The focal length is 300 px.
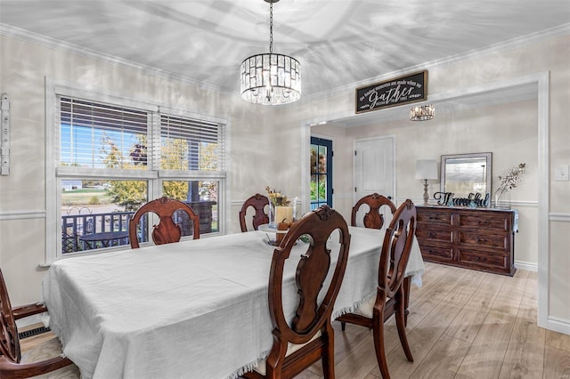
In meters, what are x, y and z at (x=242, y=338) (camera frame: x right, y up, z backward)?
(-0.16, -0.55, -1.12)

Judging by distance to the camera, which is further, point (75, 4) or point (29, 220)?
point (29, 220)

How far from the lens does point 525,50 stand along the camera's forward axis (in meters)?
2.57

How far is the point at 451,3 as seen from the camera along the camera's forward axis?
2080mm

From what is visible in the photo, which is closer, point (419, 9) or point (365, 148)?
point (419, 9)

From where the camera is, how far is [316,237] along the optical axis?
1.15m

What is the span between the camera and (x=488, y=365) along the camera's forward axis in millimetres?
1968

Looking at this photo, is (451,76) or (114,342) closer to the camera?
(114,342)

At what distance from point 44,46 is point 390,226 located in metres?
3.12

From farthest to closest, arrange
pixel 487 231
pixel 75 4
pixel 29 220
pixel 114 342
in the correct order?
1. pixel 487 231
2. pixel 29 220
3. pixel 75 4
4. pixel 114 342

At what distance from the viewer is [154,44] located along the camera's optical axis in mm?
2680

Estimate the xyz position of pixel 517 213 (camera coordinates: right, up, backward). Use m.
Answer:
(3.18, -0.32, -4.14)

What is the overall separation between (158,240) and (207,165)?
68.1 inches

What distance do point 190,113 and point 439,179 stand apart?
3.88 metres

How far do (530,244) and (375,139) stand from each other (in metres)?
2.83

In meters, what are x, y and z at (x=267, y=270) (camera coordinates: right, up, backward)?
(-0.08, -0.38, -1.44)

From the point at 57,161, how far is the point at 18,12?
1.16 metres

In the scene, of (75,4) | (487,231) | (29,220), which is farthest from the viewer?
(487,231)

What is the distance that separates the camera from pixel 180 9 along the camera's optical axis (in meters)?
2.14

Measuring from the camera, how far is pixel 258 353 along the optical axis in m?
1.17

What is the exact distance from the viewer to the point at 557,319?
7.98 ft

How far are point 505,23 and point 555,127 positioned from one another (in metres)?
0.92

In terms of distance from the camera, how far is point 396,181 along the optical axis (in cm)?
542
